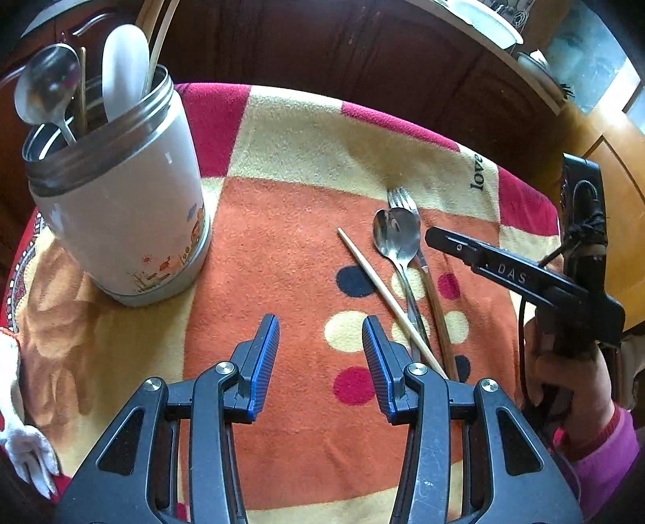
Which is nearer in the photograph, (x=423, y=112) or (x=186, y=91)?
(x=186, y=91)

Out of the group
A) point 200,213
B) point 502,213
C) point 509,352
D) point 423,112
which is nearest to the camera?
point 200,213

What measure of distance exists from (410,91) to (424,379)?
972 millimetres

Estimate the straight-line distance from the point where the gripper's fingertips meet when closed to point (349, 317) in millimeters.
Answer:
56

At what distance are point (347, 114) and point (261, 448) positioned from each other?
29.6cm

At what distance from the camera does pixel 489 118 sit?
0.71m

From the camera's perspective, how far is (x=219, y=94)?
7.43 inches

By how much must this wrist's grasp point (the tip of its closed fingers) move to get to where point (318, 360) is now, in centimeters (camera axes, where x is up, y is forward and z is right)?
(-3.2, 3.0, 0.0)

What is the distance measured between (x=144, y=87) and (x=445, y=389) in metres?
0.16

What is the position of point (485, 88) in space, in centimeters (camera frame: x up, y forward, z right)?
(66.5, 60.1, 63.3)

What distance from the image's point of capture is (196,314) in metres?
0.15

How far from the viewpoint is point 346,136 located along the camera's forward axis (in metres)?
0.23

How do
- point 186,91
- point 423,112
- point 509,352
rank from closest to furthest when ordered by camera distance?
1. point 186,91
2. point 509,352
3. point 423,112

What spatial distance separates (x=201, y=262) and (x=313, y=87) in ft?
2.84

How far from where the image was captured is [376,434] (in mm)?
145

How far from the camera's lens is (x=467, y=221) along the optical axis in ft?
0.86

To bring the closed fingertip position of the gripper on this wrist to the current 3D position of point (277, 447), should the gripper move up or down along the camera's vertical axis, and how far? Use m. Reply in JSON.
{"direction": "down", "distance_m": 0.084}

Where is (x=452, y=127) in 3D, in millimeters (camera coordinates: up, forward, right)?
(564, 809, 553)

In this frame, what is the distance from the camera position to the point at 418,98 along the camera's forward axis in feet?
2.39

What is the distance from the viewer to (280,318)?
16.7 cm

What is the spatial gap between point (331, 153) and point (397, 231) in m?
0.10

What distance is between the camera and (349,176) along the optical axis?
0.762 ft

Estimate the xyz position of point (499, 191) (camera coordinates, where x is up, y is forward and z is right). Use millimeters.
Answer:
(104, 276, 259)

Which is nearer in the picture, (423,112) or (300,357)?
(300,357)

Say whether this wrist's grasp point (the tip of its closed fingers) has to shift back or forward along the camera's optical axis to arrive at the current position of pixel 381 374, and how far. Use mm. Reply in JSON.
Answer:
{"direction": "back", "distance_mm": 49}

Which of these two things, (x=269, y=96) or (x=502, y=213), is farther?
(x=502, y=213)

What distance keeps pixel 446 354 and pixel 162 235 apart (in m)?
0.23
